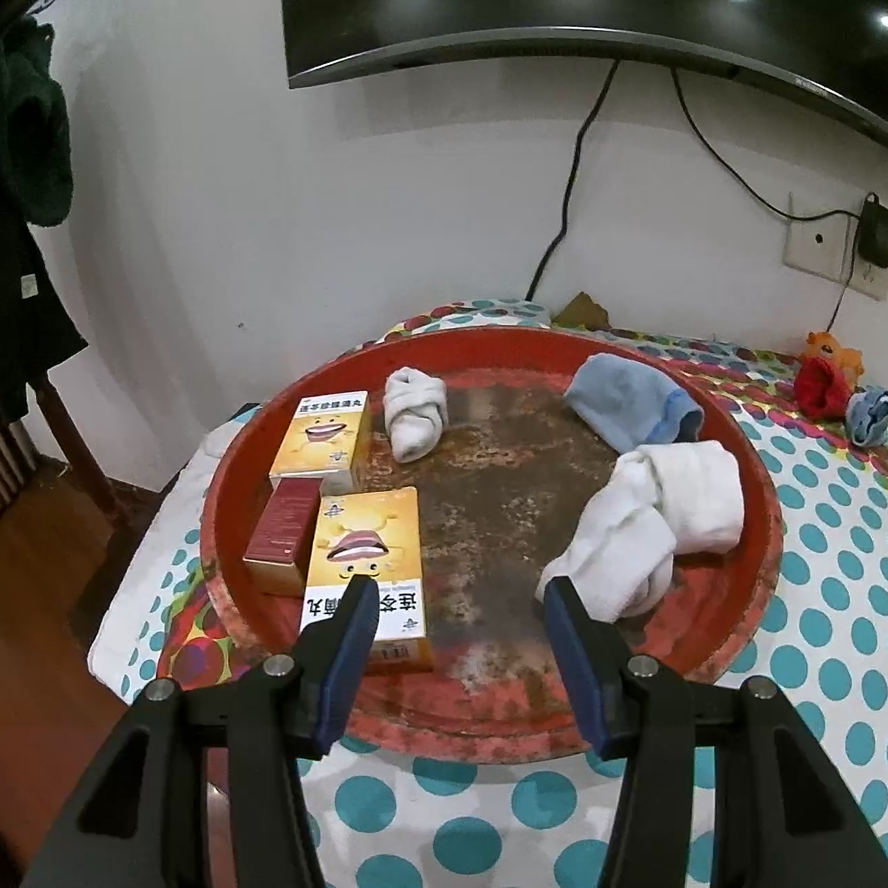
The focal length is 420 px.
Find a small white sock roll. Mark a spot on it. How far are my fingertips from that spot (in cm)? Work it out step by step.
Where the fingertips would meet: pixel (458, 581), depth ≈ 13.1 cm
Small white sock roll: pixel (415, 410), depth ≈ 26.4 cm
Forward = object depth − fingertip depth = 26.4 − 13.1 = 13.3 cm
Right of the fingertips ≈ -2.8 cm
Down from the fingertips ≈ -7.4 cm
Straight-line distance = √(forward² + right² + down²) = √(13.3² + (-2.8)² + (-7.4)²) = 15.5 cm
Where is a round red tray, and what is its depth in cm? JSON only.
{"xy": [733, 608], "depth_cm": 14.8}
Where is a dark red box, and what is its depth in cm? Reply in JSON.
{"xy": [283, 535], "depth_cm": 18.8}
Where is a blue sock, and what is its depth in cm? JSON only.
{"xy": [634, 399], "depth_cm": 24.9}
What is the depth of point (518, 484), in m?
0.25
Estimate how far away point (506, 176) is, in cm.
35.5
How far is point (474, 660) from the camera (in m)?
0.17
